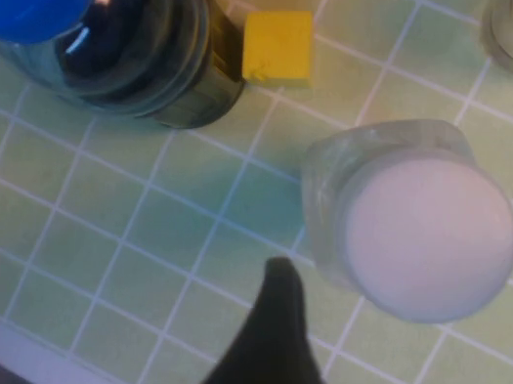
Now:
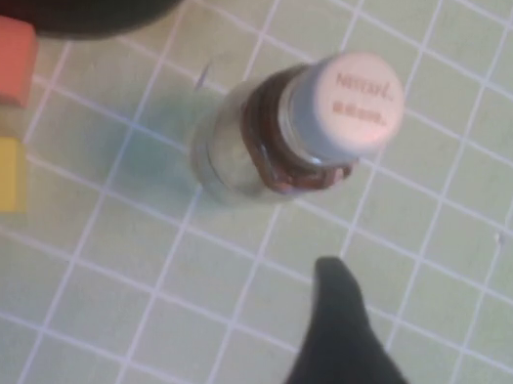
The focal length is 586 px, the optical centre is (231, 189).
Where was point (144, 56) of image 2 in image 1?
out of view
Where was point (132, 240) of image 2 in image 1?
[412, 115]
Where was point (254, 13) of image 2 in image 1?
out of view
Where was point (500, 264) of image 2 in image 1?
out of view
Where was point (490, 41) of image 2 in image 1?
out of view
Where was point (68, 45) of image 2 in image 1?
out of view
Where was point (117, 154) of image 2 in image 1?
[401, 27]
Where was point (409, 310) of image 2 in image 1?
out of view
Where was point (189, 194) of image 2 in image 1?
[476, 68]
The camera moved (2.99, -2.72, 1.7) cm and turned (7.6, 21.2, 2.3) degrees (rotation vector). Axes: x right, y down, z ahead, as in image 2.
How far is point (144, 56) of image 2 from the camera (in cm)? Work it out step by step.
Match in image 1: out of view, so can't triangulate
Depth by eye ≈ 35.2 cm
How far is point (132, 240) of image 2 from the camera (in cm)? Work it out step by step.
Match in image 1: (412, 115)
Lens distortion: small
With the camera's turn undone = (412, 115) rotated by (-7.6, -21.2, -2.3) degrees = (187, 193)
Parallax in x = 187 - 132 = 55 px
Pixels from centre = 187 - 231 = -44 px
Depth = (focal length · move right - pixels from centre · move ahead) / parallax = (586 · 2.99 - (-44) · 1.7) / 55 = (1752.14 - (-74.8)) / 55 = 1826.94 / 55 = 33.2 cm
